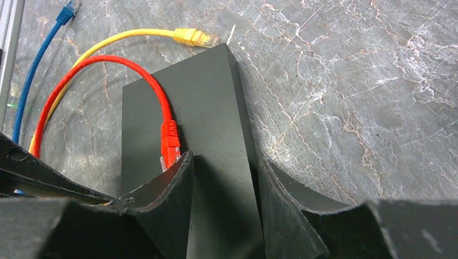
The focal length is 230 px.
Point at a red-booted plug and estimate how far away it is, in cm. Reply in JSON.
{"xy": [169, 129], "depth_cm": 15.7}
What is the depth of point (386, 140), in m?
0.137
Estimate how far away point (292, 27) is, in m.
0.184
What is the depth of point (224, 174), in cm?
14.0
